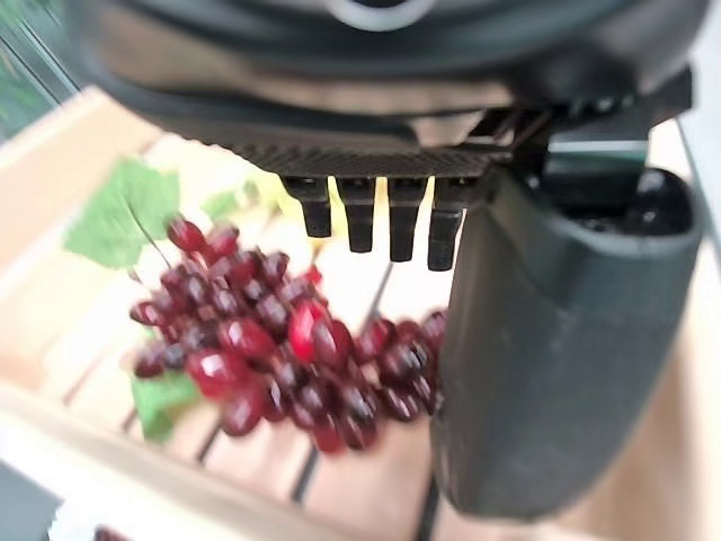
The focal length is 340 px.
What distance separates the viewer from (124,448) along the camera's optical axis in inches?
7.41

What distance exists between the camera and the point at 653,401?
0.167 metres

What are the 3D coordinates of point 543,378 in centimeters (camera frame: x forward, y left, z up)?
(6.3, -3.0, -1.8)

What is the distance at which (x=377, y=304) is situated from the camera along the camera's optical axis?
23.2cm

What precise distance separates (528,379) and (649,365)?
20 mm

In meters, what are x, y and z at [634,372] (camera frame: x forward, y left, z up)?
(0.062, -0.045, -0.016)

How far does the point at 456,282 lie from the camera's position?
82mm

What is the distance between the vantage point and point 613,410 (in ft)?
0.219

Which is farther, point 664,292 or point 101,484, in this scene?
point 101,484

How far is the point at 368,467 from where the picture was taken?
0.180 m

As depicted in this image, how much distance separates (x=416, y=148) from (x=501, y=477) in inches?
3.00

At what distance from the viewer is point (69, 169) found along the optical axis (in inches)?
11.61

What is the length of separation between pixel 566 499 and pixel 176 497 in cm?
15.4

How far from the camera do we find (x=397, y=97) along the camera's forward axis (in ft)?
0.171

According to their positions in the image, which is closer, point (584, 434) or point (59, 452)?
point (584, 434)

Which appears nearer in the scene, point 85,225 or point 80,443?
point 80,443

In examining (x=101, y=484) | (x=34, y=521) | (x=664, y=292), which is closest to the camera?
(x=664, y=292)

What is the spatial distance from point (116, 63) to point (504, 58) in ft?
0.174

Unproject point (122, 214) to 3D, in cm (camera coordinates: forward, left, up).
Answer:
(24.3, 18.3, 4.7)

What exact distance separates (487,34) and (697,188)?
0.912 ft

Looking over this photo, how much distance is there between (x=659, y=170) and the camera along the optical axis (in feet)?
0.199

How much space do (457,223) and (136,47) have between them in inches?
4.19

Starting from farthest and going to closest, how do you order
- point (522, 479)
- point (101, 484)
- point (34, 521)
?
point (34, 521) → point (101, 484) → point (522, 479)
